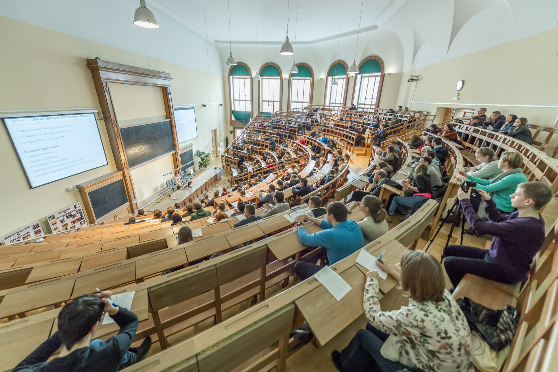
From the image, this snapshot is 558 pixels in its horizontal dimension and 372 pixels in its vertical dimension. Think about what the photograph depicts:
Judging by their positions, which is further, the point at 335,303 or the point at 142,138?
the point at 142,138

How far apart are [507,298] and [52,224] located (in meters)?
8.70

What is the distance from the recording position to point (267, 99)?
18109 millimetres

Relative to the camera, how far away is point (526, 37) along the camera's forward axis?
5.34 m

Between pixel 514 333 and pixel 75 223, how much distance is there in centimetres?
891

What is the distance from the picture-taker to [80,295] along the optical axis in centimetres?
175

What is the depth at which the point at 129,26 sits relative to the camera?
7.84 meters

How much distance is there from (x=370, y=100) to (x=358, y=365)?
16.5m

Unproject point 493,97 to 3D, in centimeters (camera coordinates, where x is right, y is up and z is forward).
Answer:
(635, 262, 637)

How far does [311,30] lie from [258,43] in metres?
4.77

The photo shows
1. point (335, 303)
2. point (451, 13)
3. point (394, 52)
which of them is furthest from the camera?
point (394, 52)

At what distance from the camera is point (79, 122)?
618 cm

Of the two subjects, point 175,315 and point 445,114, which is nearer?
point 175,315

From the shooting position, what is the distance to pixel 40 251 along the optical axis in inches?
127

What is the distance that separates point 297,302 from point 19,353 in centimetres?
156

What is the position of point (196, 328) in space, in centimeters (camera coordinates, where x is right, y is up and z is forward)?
(-83, -143, 215)

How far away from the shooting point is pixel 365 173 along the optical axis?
4.78 meters

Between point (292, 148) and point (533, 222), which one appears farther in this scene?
point (292, 148)

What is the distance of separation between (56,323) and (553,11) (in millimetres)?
9395

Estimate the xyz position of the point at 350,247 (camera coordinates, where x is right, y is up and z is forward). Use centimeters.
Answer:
(64, -55, 192)

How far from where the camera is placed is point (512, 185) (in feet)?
7.48

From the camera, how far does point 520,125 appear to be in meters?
4.45

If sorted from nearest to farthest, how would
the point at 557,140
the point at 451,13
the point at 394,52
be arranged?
1. the point at 557,140
2. the point at 451,13
3. the point at 394,52
